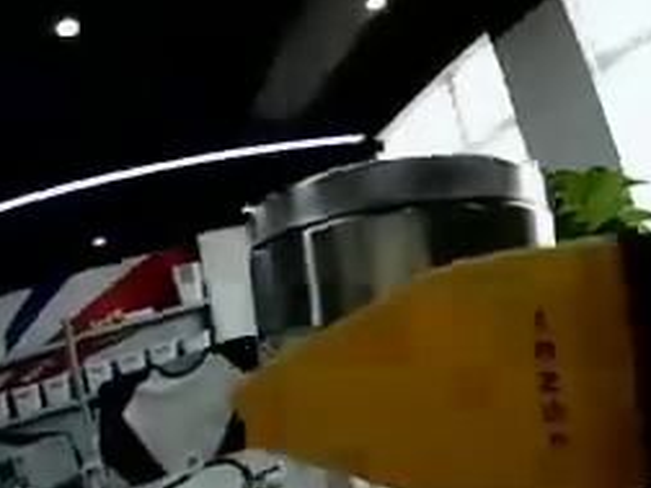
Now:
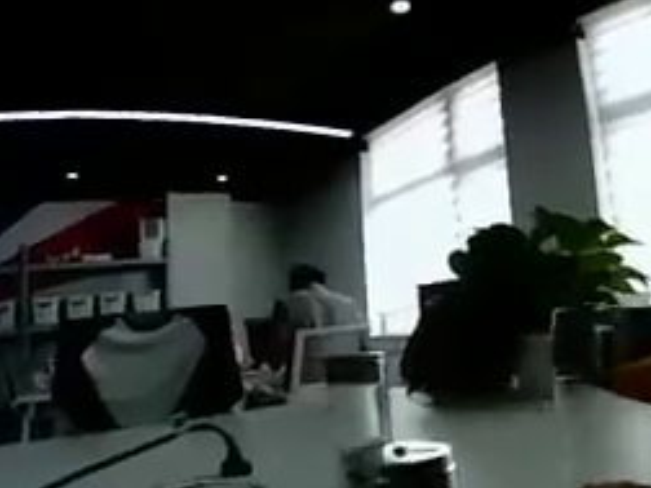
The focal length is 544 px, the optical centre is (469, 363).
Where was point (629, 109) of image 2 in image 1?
[624, 50]
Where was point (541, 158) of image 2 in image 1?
[552, 118]
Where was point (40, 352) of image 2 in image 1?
[95, 417]
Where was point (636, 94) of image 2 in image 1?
[629, 34]
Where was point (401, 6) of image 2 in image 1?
[377, 1]
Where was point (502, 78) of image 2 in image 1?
[497, 47]
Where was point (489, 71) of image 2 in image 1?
[482, 43]
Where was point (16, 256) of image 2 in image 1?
[60, 331]
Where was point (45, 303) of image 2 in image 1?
[97, 368]
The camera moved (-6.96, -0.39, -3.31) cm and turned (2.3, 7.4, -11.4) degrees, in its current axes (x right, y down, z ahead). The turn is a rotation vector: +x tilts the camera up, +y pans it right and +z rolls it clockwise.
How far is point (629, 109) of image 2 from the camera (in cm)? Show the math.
Match in image 1: (624, 50)
Lens distortion: too large to triangulate
Estimated depth ≈ 255.6 cm
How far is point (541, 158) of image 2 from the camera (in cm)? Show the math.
Match in image 1: (552, 118)
Lens distortion: too large to triangulate
Estimated depth ≈ 295.1 cm
